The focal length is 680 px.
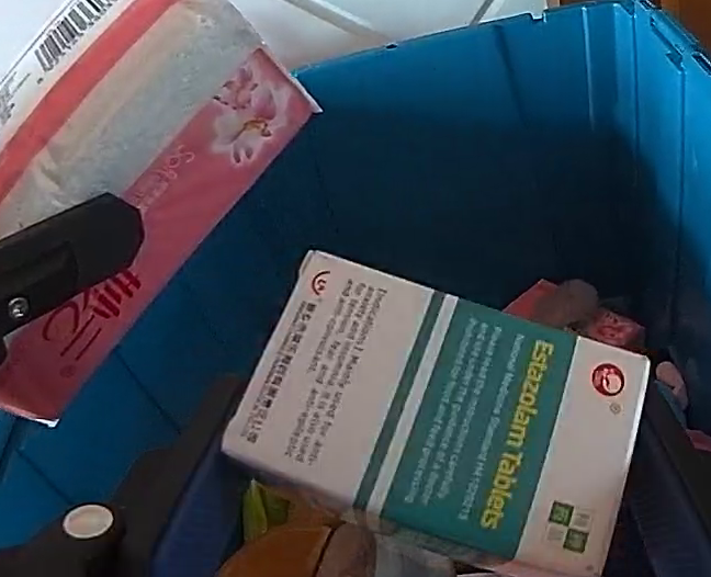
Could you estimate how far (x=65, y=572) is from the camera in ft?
0.232

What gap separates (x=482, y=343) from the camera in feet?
0.325

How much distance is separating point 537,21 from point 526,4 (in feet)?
1.048

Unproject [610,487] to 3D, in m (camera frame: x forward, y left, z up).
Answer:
(0.089, -0.036, -0.029)

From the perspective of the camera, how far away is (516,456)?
0.092 meters

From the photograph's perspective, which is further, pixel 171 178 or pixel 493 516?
pixel 171 178

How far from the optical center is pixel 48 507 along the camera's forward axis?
0.960 feet

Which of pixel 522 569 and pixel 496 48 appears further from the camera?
pixel 496 48

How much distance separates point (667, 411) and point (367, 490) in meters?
0.049

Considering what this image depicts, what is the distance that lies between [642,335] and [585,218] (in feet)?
0.384

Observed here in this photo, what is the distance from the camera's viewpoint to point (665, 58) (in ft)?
1.252

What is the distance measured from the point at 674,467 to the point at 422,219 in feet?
1.659

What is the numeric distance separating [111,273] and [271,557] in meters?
0.226

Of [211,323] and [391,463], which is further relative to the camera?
[211,323]

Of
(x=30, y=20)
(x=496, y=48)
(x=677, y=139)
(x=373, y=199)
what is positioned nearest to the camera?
(x=677, y=139)

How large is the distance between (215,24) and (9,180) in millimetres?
59

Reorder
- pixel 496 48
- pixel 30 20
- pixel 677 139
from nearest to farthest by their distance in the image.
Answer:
pixel 677 139 → pixel 496 48 → pixel 30 20

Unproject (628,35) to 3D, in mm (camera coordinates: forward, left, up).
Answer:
(447, -202, 187)

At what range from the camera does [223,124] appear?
151mm

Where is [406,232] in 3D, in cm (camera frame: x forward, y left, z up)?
(59.4, -4.5, 5.0)

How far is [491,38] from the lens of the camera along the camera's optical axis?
1.592 ft

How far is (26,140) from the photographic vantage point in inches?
5.50

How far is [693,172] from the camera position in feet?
1.221
